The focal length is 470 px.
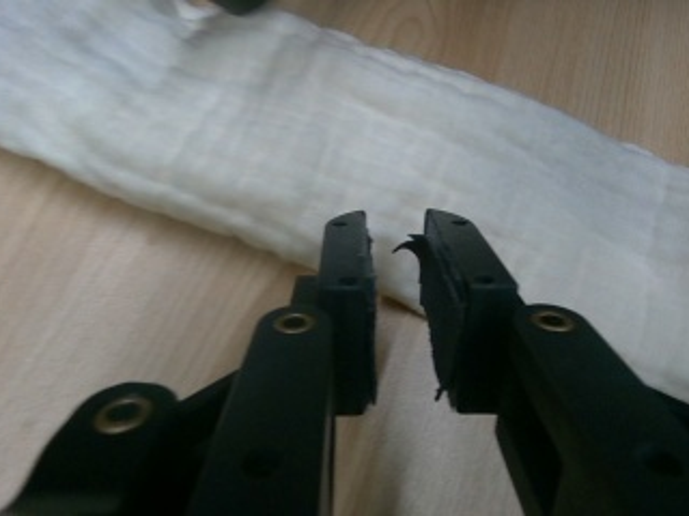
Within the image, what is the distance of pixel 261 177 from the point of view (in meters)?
0.128

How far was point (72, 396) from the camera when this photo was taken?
0.114 meters

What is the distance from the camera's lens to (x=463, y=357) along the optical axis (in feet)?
0.260

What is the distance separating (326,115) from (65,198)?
7.7cm

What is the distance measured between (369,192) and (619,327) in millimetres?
76

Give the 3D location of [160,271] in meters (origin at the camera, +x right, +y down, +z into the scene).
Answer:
(-0.049, 0.004, 0.127)

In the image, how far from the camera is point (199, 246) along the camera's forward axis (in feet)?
0.429

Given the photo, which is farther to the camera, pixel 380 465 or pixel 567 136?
pixel 567 136

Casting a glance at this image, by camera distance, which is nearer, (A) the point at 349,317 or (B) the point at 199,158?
(A) the point at 349,317

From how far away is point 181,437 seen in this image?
0.203 ft

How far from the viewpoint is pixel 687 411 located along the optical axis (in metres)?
0.061

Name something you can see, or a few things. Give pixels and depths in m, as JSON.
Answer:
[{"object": "towel", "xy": [336, 138], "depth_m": 0.137}]

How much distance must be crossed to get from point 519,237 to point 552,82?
7.2 cm

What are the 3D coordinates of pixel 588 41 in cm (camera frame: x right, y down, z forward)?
(9.4, -8.3, 17.5)

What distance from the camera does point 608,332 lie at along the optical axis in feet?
0.384

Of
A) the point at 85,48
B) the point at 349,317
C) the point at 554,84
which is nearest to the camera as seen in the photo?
the point at 349,317

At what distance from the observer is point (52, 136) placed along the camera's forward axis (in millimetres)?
129
